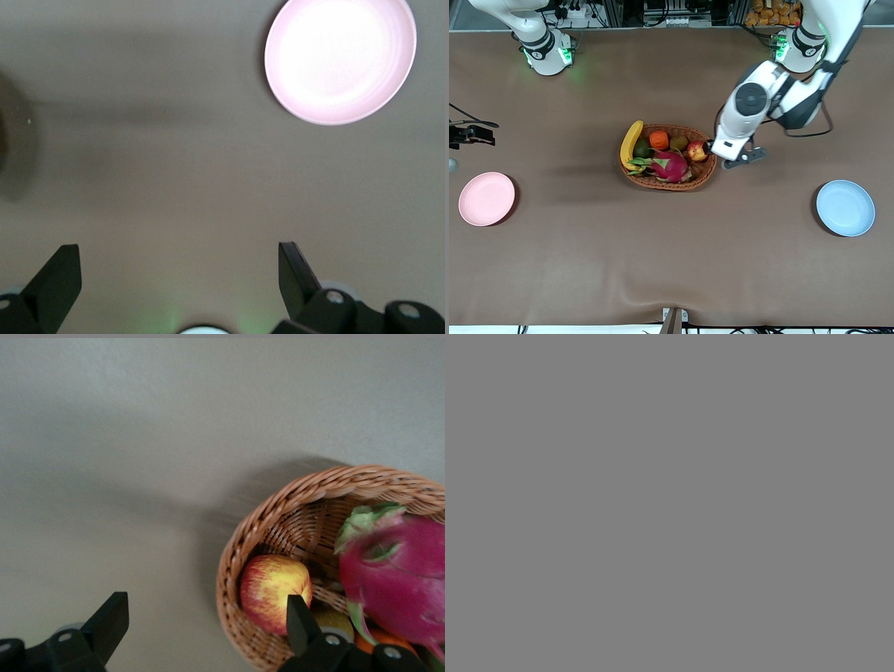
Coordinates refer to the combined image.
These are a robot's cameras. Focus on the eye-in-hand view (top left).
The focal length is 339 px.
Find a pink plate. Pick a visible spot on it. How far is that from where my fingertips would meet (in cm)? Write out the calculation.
Where the fingertips would meet: at (179, 248), depth ≈ 16.4 cm
Pink plate: at (341, 48), depth ≈ 46.0 cm
Ahead = object depth − fingertip depth = 46.0 − 16.4 = 29.6 cm
Right of the fingertips ≈ 20.2 cm
Down from the fingertips ≈ -16.6 cm
Straight-line distance = √(ahead² + right² + down²) = √(29.6² + 20.2² + (-16.6)²) = 39.5 cm
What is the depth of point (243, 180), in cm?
54.3
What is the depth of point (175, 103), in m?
0.504
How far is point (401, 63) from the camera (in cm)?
45.6
